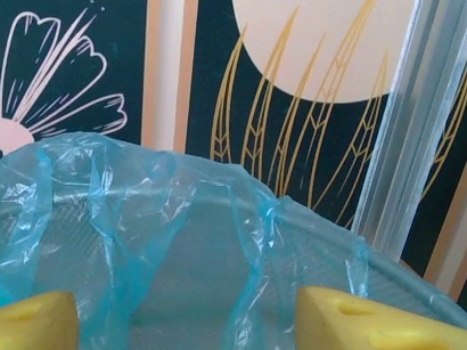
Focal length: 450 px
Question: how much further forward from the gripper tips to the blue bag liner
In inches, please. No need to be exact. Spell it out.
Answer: Five inches.

